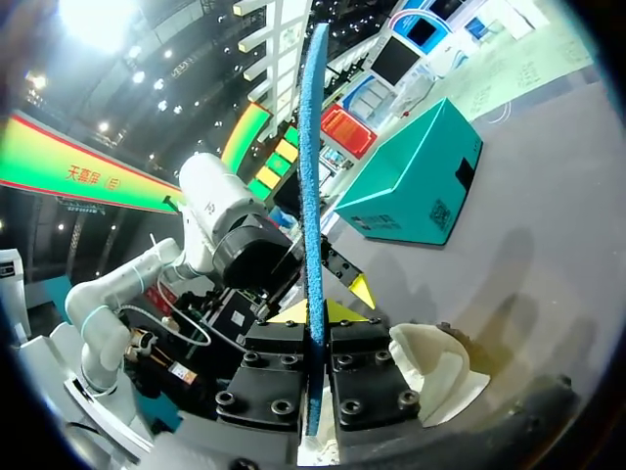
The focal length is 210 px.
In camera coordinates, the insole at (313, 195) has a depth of 0.08 m.
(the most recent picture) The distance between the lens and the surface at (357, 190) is 0.67 m.
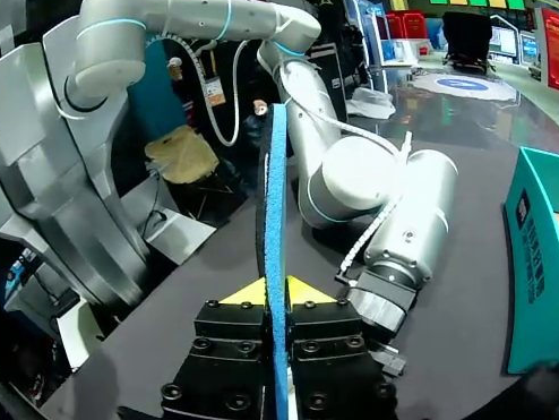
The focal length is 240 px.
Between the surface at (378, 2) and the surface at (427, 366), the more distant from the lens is the surface at (378, 2).
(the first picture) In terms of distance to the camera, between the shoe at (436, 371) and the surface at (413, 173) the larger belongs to the surface at (413, 173).
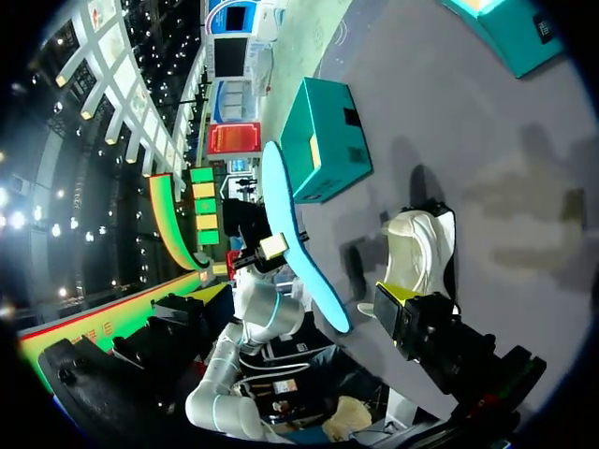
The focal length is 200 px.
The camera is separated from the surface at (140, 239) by 5.06 m.
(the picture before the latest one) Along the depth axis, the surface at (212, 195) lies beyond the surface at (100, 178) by 1.64 m.
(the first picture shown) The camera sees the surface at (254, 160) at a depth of 7.28 m.
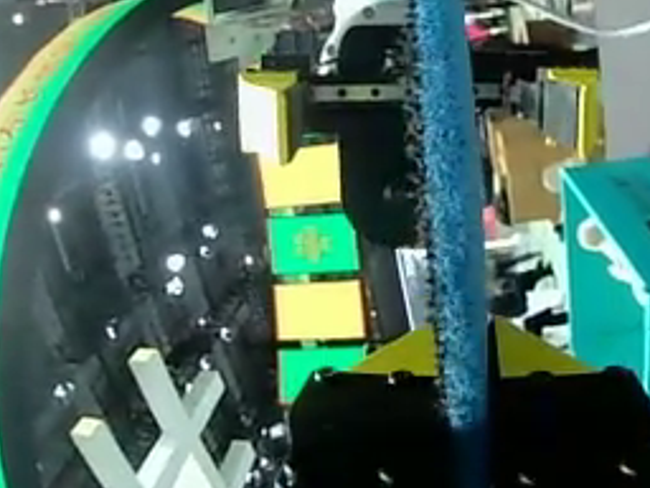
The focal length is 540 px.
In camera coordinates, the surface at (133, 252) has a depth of 6.25 m.
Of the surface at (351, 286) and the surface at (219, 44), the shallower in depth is the surface at (219, 44).
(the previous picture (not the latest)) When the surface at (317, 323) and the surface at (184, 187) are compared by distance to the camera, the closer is the surface at (317, 323).
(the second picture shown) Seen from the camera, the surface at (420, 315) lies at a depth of 0.28 m.
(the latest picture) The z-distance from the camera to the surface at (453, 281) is 0.07 m.
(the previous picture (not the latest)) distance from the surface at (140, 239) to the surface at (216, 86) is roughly 6.52 m
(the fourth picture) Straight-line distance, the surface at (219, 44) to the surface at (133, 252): 2.87 m.
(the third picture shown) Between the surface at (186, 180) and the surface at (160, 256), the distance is 3.21 m.
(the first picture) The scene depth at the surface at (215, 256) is 0.19 m.
